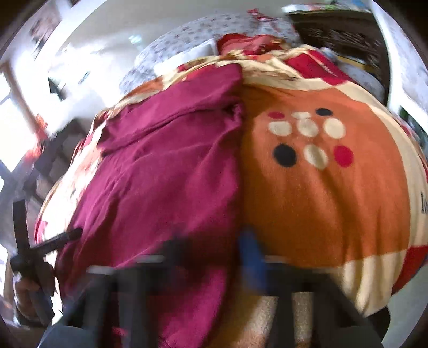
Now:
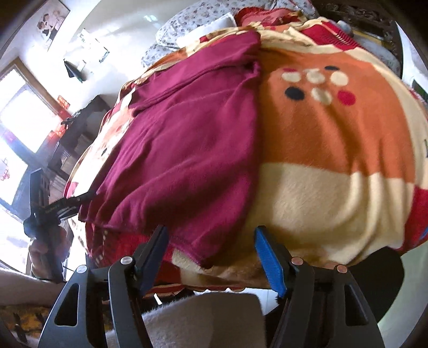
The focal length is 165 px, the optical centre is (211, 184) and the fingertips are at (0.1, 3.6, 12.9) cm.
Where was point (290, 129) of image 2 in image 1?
[279, 212]
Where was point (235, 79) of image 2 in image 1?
[213, 129]
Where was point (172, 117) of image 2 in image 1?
[139, 174]
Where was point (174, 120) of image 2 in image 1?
[142, 178]
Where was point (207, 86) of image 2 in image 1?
[180, 136]
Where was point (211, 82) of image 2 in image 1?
[185, 130]
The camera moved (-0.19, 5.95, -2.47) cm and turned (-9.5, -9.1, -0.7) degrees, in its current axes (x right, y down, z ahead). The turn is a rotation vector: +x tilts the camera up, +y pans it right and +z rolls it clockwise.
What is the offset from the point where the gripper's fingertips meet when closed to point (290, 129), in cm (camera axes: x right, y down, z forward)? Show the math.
In image 1: (279, 212)
Lens distortion: too large to triangulate
Depth ≈ 14.3 cm
Right of the camera ≈ 7.9 cm
Down from the camera ≈ -5.5 cm
From the fingertips = (right, down, depth) − fingertips = (7.9, -5.5, 14.3) − (0.1, 3.6, 12.9) = (7.8, -9.1, 1.4) cm
Would closing now pinch that exact spot? no
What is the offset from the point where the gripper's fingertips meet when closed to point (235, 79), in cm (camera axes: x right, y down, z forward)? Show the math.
In image 1: (213, 129)
Lens distortion: too large to triangulate
Depth ≈ 23.6 cm
Right of the camera ≈ 4.2 cm
Down from the camera ≈ -17.8 cm
From the fingertips = (right, down, depth) − fingertips = (4.2, -17.8, 23.6) − (0.1, 3.6, 12.9) = (4.1, -21.4, 10.7) cm
Would closing now pinch that exact spot? no
